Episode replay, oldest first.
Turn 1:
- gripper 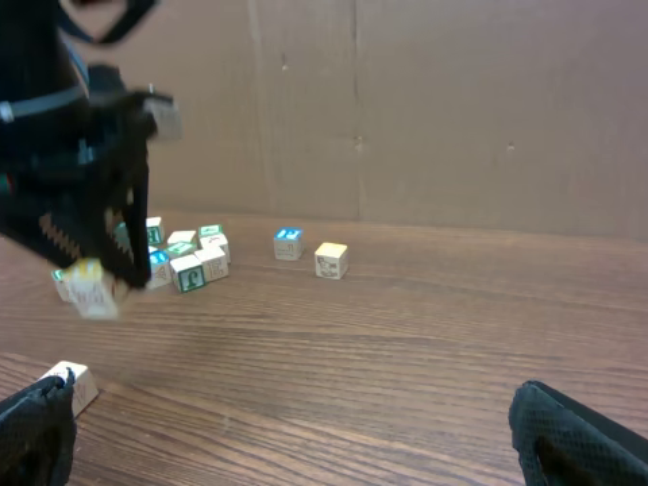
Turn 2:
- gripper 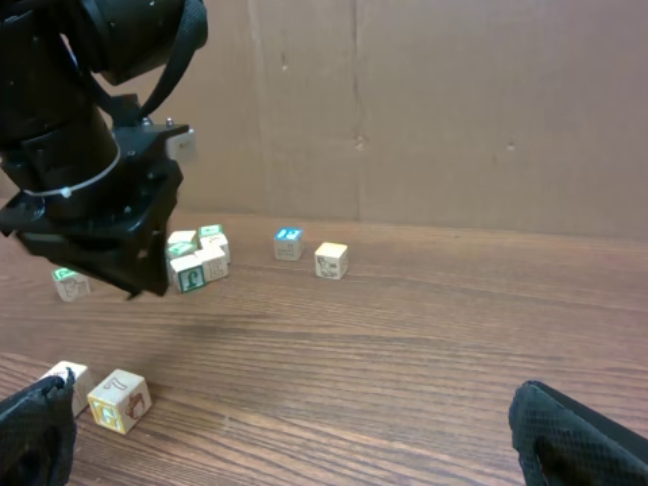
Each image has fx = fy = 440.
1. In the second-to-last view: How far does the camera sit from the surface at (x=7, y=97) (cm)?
18.3 cm
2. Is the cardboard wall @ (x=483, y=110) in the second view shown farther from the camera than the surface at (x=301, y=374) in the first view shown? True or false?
True
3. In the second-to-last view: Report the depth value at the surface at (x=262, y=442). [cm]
30.7 cm
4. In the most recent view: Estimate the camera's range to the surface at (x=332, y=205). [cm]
65.8 cm
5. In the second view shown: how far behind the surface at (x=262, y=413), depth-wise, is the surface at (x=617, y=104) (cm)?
16.8 cm
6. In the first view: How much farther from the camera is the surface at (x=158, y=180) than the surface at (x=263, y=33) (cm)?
16.2 cm
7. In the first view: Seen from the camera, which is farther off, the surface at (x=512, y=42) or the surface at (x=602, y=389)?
The surface at (x=512, y=42)
